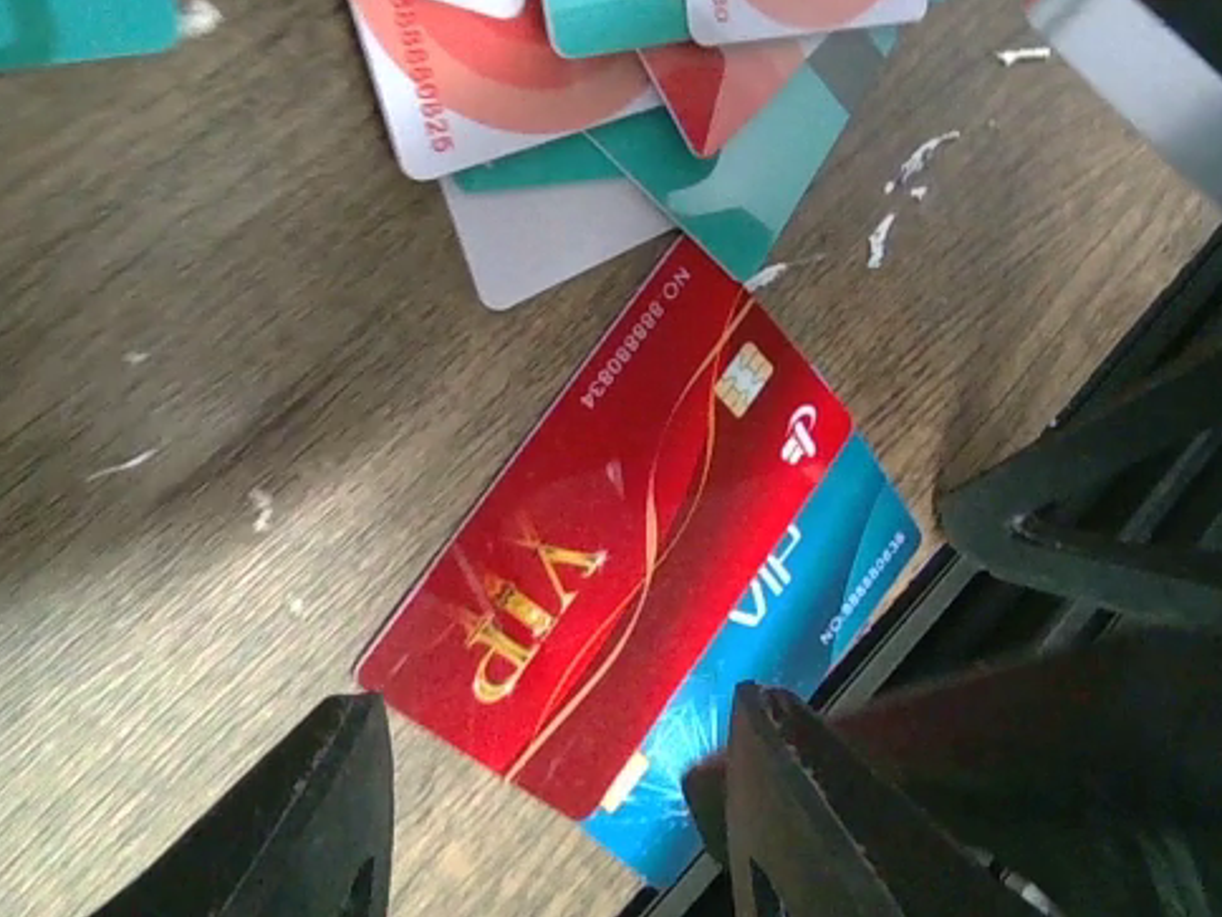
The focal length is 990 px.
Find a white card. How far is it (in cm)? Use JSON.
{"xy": [531, 241], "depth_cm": 14.1}
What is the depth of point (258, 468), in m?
0.13
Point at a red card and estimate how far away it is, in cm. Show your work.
Location: (554, 627)
Endpoints: (465, 751), (777, 329)
Size in pixels = √((777 − 465)² + (751 − 329)²) = 525 px
Actual size ≈ 8.5 cm
Depth = focal length × actual size / size in pixels = 990 × 8.5 / 525 = 16.0 cm
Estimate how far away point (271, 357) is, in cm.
12.5
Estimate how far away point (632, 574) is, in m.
0.16
